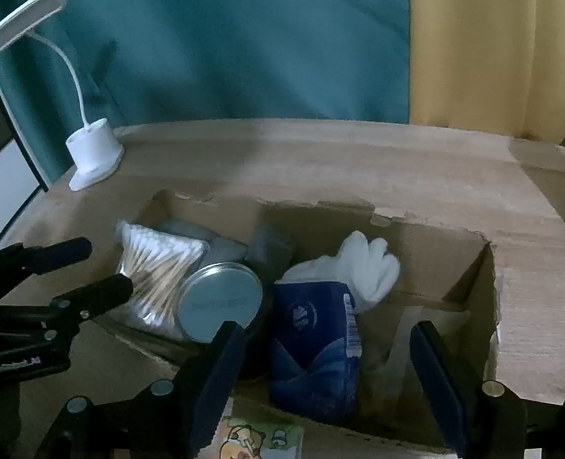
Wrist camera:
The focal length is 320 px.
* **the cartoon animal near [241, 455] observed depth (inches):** 5.5
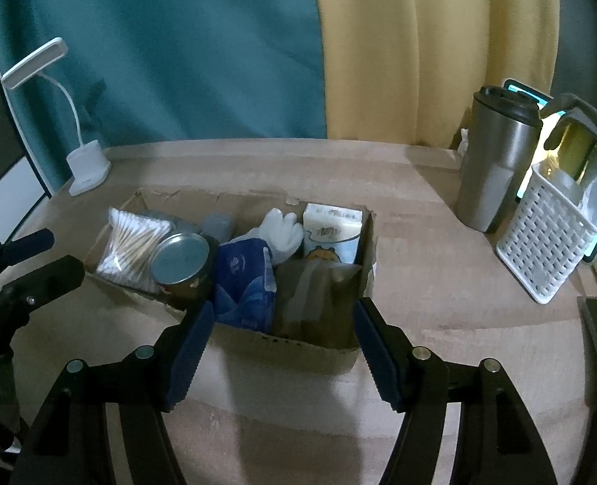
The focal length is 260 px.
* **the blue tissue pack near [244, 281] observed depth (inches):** 6.9
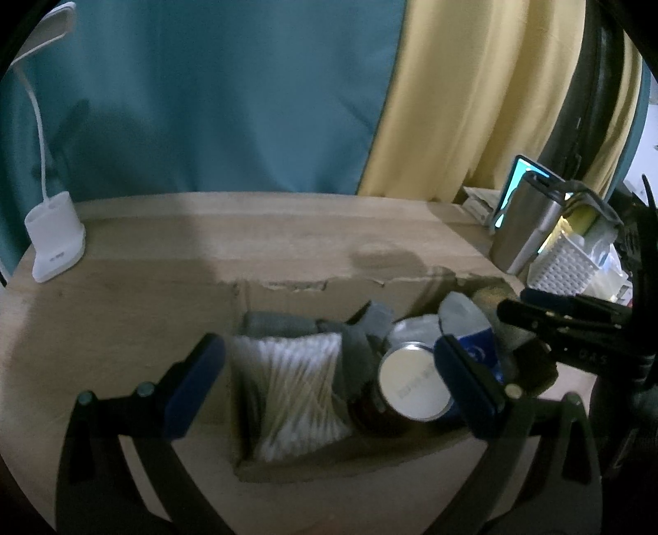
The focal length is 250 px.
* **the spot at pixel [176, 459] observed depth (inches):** 1.8
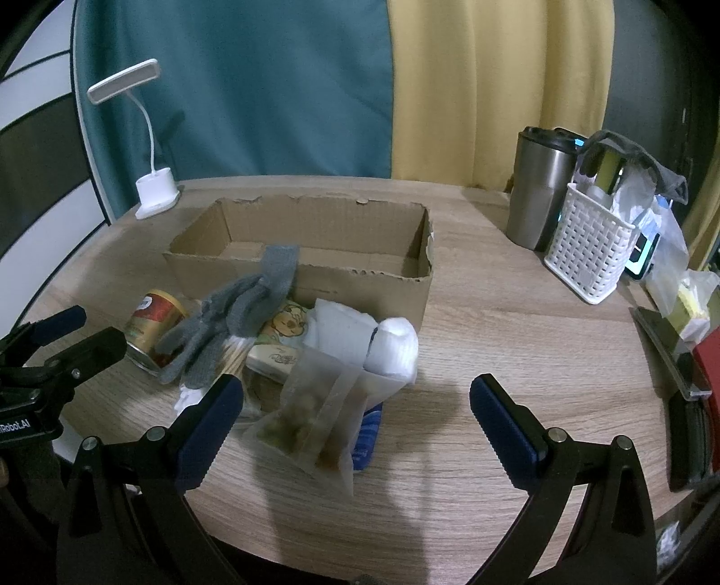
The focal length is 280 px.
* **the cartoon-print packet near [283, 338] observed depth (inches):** 7.9
